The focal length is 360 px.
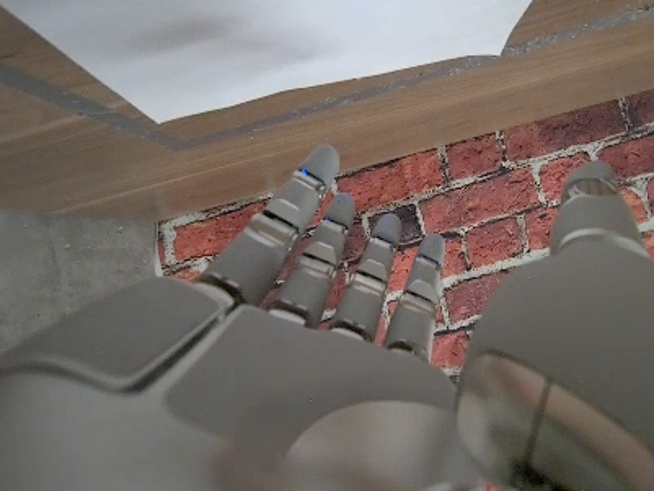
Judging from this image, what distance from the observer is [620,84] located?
414mm

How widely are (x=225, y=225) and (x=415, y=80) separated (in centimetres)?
43.4

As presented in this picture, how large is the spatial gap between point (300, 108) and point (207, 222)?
0.38 metres

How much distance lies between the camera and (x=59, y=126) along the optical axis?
0.30 m

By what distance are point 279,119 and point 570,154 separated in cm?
44.2

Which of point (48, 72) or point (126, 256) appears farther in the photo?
point (126, 256)

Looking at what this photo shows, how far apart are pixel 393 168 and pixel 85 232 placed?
0.43 metres

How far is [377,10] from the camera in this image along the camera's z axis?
0.709 ft

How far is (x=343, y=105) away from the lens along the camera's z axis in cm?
34.4

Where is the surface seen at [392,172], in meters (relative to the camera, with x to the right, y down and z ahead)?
(0.108, -0.109, 0.578)

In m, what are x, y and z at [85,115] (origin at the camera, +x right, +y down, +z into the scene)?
(-0.161, -0.083, 0.287)

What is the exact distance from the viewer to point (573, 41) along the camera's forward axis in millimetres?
291

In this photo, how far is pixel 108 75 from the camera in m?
0.24

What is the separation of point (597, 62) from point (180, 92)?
39.8 cm

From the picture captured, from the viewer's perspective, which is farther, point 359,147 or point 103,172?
point 359,147

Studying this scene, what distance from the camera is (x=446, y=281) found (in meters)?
0.56

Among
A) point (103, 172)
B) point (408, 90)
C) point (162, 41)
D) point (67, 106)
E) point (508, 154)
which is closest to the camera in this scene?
point (162, 41)

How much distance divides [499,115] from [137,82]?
40.1 centimetres

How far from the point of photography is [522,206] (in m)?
0.52

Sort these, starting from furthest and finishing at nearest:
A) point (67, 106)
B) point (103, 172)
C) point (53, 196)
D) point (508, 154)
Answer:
point (508, 154) > point (53, 196) > point (103, 172) > point (67, 106)

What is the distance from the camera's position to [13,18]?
19.5 centimetres

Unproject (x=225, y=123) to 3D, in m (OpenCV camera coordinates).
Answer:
(-0.083, -0.098, 0.338)

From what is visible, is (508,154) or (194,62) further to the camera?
(508,154)
